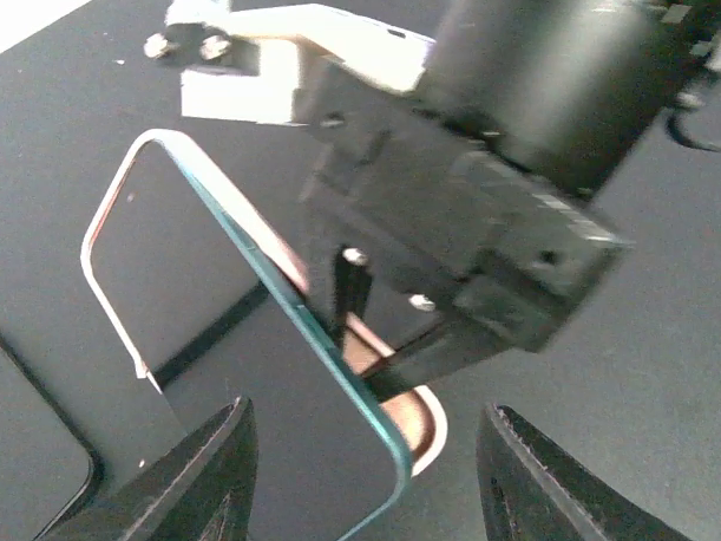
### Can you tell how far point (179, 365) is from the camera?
160 mm

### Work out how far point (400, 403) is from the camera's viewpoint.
147 mm

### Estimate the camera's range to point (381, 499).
121 mm

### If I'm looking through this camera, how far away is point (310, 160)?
315 mm

